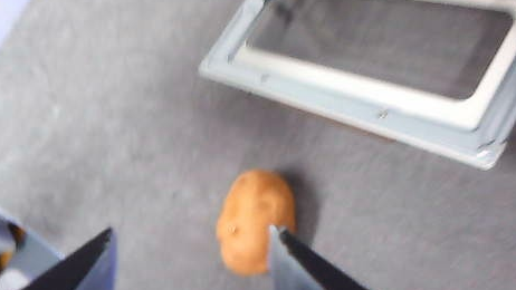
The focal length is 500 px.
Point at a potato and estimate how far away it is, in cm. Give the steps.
Pixel: (257, 222)
Edge pixels: (233, 272), (279, 174)
Apparent size = √((279 − 233)² + (272 − 174)²) = 108 px
True size ≈ 9.3 cm
Depth = focal length × true size ÷ apparent size = 500 × 9.3 ÷ 108 = 43.1 cm
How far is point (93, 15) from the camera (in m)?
0.77
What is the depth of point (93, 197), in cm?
60.0
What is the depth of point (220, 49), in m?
0.55
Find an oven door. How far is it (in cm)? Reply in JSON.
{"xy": [381, 57], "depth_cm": 47.2}
